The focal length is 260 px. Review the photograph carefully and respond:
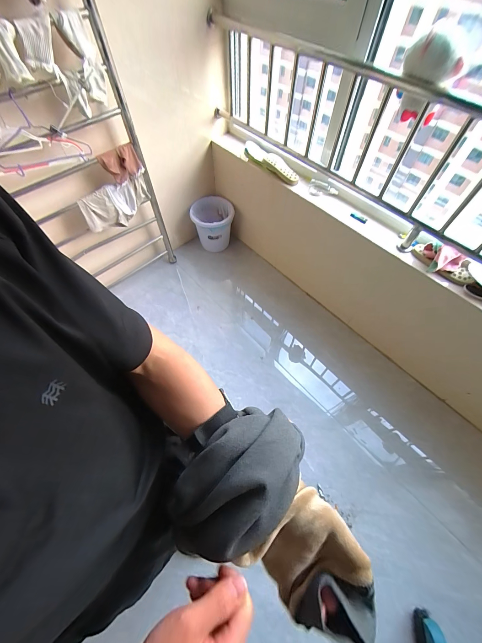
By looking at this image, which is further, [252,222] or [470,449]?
[252,222]

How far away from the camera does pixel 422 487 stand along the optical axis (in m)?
1.154

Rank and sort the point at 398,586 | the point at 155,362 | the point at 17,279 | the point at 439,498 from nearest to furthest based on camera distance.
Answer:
the point at 17,279 → the point at 155,362 → the point at 398,586 → the point at 439,498

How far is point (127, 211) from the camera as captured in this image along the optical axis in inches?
50.43

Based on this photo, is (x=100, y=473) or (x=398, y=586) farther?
(x=398, y=586)

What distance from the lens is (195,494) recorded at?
29.2 cm

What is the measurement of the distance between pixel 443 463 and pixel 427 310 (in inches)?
30.75

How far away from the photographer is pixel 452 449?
1265 mm

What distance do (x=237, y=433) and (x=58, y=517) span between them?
0.570 feet

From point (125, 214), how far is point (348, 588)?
1455 mm

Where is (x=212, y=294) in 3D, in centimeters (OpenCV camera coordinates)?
(-18.2, -17.6, 169.6)

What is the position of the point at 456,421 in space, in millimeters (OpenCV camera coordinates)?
(1029, 477, 1254)

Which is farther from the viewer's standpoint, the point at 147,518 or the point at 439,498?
the point at 439,498

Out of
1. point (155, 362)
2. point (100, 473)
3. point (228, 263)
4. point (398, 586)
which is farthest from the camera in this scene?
point (228, 263)

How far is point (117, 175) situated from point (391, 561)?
1.917 metres

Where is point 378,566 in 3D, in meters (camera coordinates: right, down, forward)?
(0.524, 0.935, 1.003)

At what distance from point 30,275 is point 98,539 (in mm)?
238

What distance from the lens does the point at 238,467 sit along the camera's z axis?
11.43 inches

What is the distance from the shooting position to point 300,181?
127.3 centimetres

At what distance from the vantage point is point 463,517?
1.118 m

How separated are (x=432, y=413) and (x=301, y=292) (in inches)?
37.18

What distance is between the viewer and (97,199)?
3.847 ft

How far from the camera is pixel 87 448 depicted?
224mm
